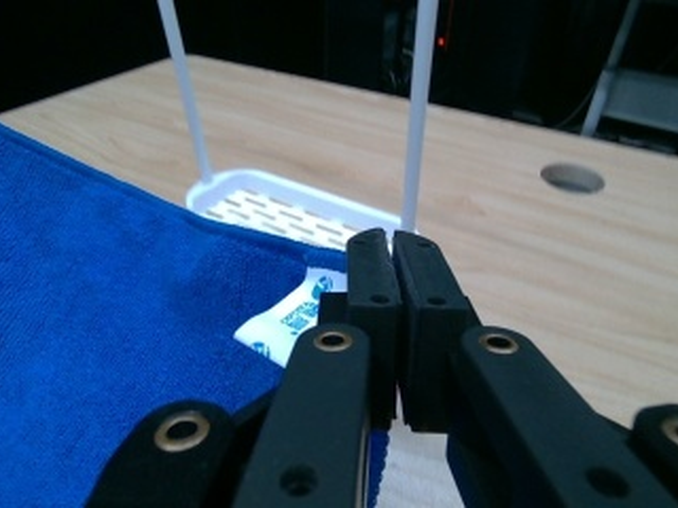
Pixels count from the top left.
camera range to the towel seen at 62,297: 17.1 centimetres
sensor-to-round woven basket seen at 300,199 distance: no round woven basket visible
